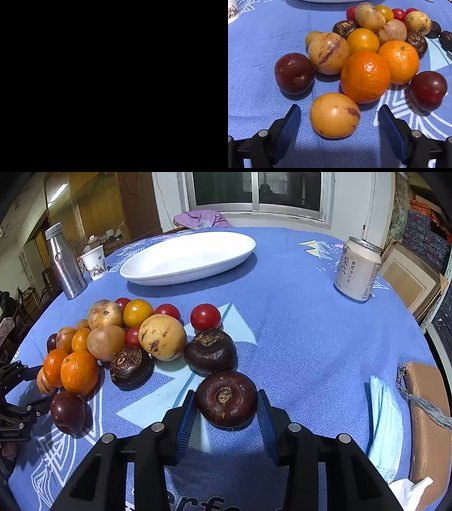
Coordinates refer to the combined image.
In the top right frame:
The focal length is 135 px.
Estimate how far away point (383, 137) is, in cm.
10.6
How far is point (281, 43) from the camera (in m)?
0.180
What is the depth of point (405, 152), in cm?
6.0
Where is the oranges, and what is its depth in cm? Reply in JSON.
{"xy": [365, 76], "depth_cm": 10.0}
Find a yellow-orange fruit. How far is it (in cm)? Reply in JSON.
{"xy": [334, 115], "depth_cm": 9.3}
